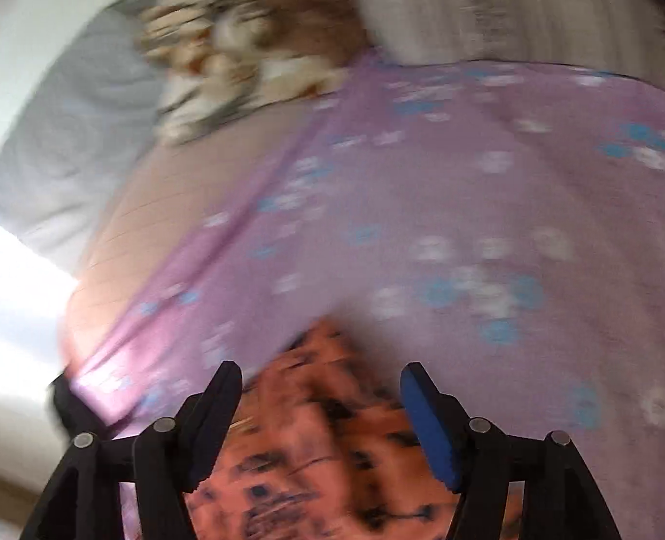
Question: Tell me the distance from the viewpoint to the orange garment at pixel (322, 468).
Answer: 15.9 centimetres

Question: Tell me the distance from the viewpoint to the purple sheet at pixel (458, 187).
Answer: 22.7 centimetres

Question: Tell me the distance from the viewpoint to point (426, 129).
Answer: 28.8 centimetres

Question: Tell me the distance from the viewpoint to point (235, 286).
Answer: 35.5 centimetres

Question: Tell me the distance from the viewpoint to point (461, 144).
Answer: 24.5 centimetres

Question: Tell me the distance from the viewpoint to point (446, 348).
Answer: 17.4 centimetres

